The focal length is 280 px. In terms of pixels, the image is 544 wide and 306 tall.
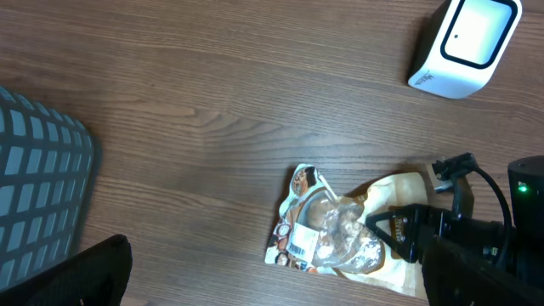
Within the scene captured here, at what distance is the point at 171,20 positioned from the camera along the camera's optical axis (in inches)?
16.45

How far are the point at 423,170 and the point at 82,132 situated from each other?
47.7 centimetres

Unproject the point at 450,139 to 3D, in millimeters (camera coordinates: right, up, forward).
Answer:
(270, 22, 418)

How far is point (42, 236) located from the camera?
0.992 ft

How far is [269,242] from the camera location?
1.294 feet

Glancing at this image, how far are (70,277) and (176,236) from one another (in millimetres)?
354

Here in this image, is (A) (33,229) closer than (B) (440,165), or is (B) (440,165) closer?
(A) (33,229)

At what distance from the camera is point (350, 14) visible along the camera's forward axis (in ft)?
1.399

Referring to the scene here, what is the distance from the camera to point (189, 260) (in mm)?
396

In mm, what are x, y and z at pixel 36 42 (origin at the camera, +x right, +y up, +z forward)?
(-355, 167, 410)

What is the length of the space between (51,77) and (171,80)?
17.8 cm

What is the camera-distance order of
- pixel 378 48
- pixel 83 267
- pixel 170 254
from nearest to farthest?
pixel 83 267
pixel 170 254
pixel 378 48

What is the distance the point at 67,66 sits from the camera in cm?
40.9

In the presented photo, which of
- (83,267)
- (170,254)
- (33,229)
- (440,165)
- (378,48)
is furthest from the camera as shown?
(378,48)

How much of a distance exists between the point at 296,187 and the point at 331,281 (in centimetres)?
14.8

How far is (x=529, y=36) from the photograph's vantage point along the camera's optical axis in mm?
432

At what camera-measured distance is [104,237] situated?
395 mm

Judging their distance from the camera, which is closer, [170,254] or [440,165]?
[440,165]

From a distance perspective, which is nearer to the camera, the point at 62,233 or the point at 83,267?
the point at 83,267

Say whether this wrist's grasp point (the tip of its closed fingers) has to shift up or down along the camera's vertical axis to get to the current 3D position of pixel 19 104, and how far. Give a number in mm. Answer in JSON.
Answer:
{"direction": "up", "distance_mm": 80}

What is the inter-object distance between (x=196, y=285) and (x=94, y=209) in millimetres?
184

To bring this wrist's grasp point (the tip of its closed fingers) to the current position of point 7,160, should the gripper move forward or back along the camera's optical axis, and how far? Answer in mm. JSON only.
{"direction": "forward", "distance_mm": 134}

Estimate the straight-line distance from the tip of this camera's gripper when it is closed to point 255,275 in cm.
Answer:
33.4

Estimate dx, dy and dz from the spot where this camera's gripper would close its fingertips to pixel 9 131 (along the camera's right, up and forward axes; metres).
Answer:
(-0.221, 0.053, 0.134)

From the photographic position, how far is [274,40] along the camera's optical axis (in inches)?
16.54

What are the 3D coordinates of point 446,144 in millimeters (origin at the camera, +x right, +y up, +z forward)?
(263, 14, 417)

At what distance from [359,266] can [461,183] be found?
0.548 feet
